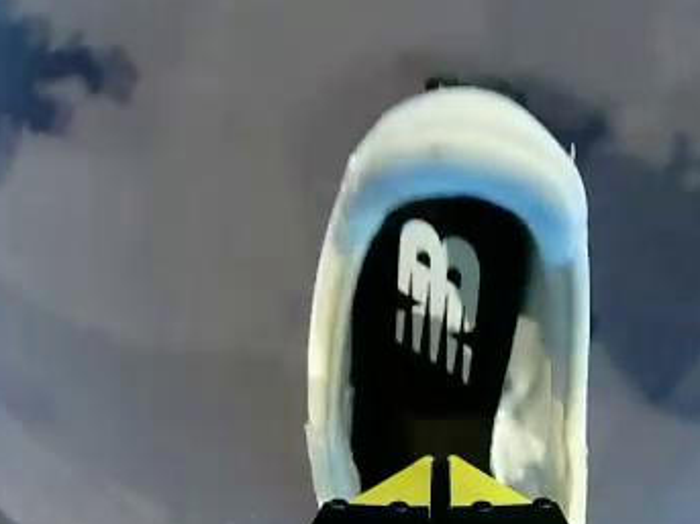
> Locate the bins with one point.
no bins in view
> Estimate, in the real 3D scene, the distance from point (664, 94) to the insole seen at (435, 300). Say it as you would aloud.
fifteen centimetres
